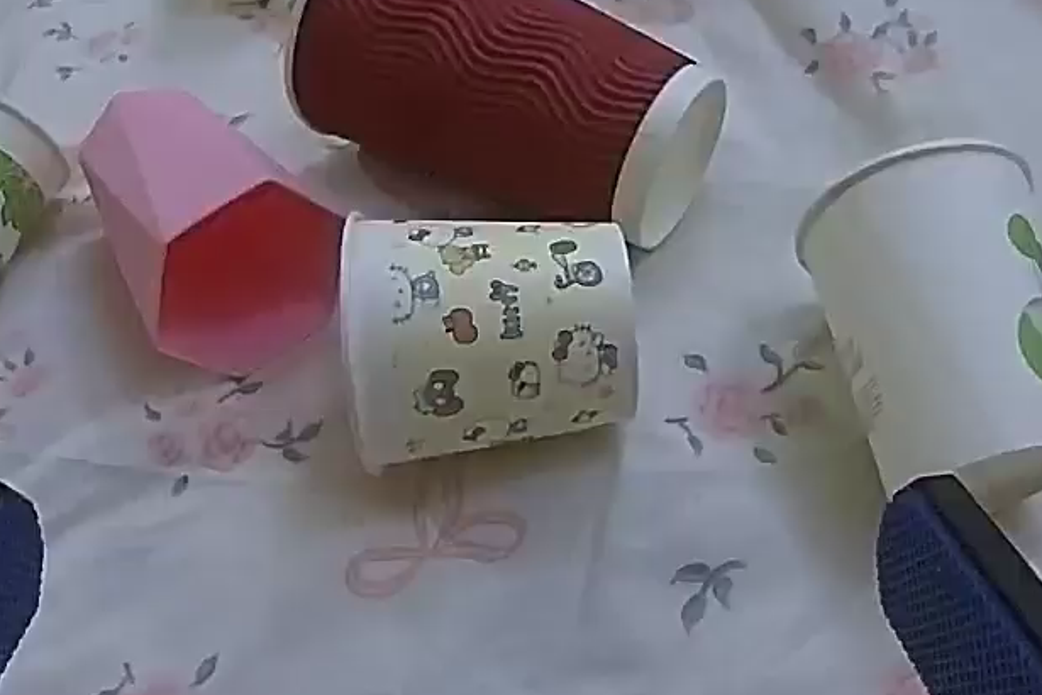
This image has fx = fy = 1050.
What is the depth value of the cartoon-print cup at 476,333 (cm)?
24.9 cm.

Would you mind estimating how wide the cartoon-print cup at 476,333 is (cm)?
7.0 cm.

